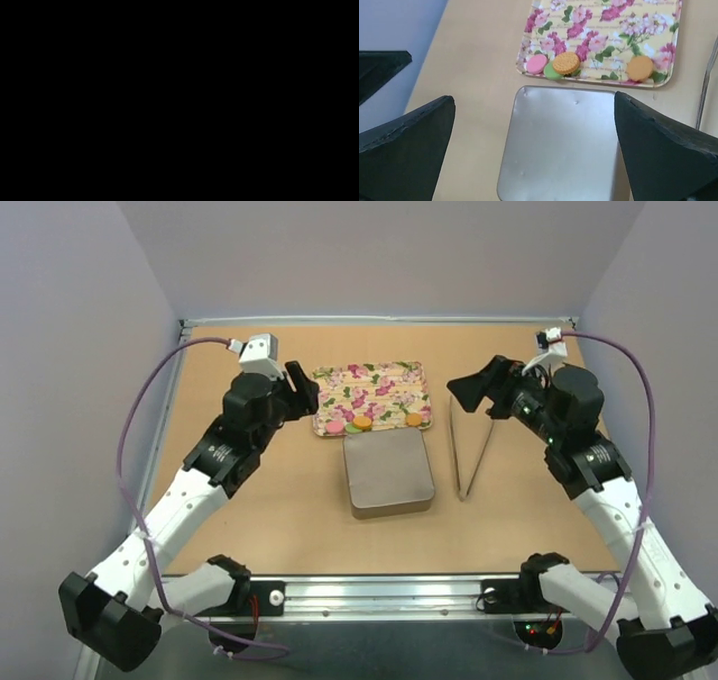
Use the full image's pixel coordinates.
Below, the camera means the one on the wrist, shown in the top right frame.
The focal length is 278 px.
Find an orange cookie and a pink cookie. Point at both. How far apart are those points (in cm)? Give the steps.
Orange cookie: at (640, 68), depth ~ 40.4 cm
Pink cookie: at (536, 63), depth ~ 52.4 cm
Gap in the image plane ~ 15.5 cm
Depth gap = 52.4 - 40.4 = 12.0 cm
Straight-line distance = sqrt(gap in the image plane**2 + depth gap**2) = sqrt(15.5**2 + 12.0**2) = 19.6 cm
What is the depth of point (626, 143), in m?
0.13
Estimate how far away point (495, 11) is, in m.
0.68
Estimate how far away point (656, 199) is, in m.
0.09
